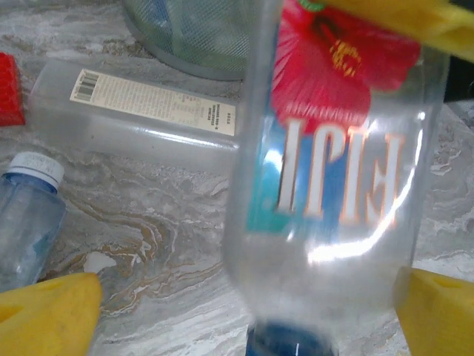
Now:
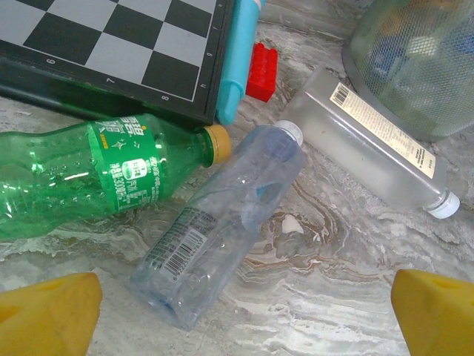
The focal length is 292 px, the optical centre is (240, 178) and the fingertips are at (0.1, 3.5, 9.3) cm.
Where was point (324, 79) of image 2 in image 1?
[54, 77]
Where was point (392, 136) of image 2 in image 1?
[171, 107]
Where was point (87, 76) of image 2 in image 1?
out of view
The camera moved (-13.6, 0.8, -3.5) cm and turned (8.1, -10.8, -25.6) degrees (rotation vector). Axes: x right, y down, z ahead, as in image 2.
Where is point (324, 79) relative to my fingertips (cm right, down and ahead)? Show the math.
In image 1: (54, 77)
Lens distortion: small
Without the rotation = (54, 77) rotated by (-8.1, 10.8, 25.6) degrees = (173, 76)
Disparity in x = 173 - 324 = -151 px
Pixels from centre = 173 - 240 = -67 px
Depth = (focal length × move right - pixels from centre × move ahead) / disparity = (292 × (-13.6) - (-67) × (-3.5)) / (-151) = (-3971.2 - 234.5) / (-151) = -4205.7 / (-151) = 27.9 cm
Right of the camera = (x - centre x) × depth / focal length = (324 - 240) × 27.9 / 292 = 8.0 cm
Down from the camera = (y - centre y) × depth / focal length = (79 - 178) × 27.9 / 292 = -9.5 cm
From the fingertips = (right, down, depth) - fingertips = (8.0, -9.5, 27.9) - (0.1, 3.5, 9.3) = (7.9, -13.0, 18.6) cm
Between the fingers? no
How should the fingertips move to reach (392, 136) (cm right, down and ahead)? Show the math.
In image 1: (171, 107)
Lens distortion: small
Without the rotation = (171, 107) rotated by (-8.1, 10.8, 25.6) degrees = (253, 139)
Disparity in x = 253 - 392 = -139 px
Pixels from centre = 253 - 240 = 13 px
Depth = (focal length × move right - pixels from centre × move ahead) / disparity = (292 × (-13.6) - 13 × (-3.5)) / (-139) = (-3971.2 - (-45.5)) / (-139) = -3925.7 / (-139) = 28.2 cm
Right of the camera = (x - centre x) × depth / focal length = (392 - 240) × 28.2 / 292 = 14.7 cm
Down from the camera = (y - centre y) × depth / focal length = (136 - 178) × 28.2 / 292 = -4.1 cm
From the fingertips = (right, down, depth) - fingertips = (14.7, -4.1, 28.2) - (0.1, 3.5, 9.3) = (14.6, -7.6, 18.9) cm
Between the fingers? no
